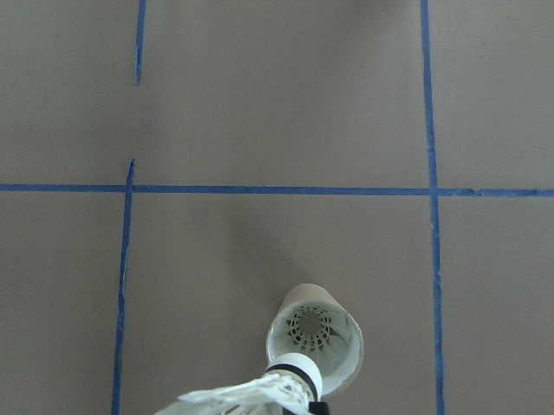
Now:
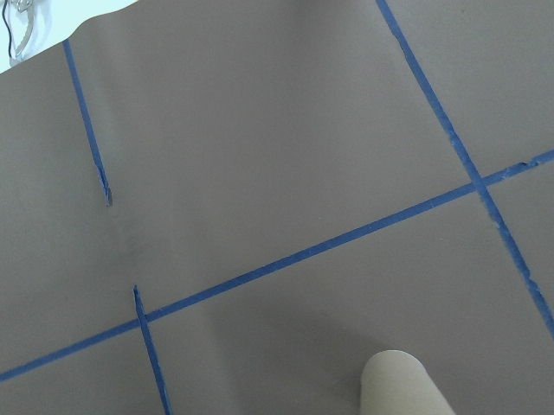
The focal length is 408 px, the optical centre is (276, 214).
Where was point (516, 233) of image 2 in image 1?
[443, 237]
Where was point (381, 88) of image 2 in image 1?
[395, 88]
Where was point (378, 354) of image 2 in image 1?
[305, 284]
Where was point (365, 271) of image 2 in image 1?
[322, 221]
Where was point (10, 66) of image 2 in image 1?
out of view
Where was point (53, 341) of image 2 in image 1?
[44, 175]
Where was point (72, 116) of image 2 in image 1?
out of view
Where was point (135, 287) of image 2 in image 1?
[133, 160]
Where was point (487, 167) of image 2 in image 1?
[445, 182]
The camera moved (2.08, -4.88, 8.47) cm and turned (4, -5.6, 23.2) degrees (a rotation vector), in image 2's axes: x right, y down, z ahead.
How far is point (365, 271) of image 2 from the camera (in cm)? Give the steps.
Same point in image 1: (322, 221)
Lens distortion: small
Without the rotation = (322, 221) rotated by (-4, 5.6, -23.2) degrees = (367, 222)
Disparity in y = 222 - 271 = -49 px
Pixels from centre = 222 - 214 = 8 px
Depth = (focal length × move down - pixels from centre × move ahead) / disparity = (408 × (-4.88) - 8 × 8.47) / (-49) = (-1991.04 - 67.76) / (-49) = -2058.8 / (-49) = 42.0 cm
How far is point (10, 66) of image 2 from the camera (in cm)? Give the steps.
Same point in image 1: out of view, so can't triangulate
Estimated depth ≈ 56.8 cm
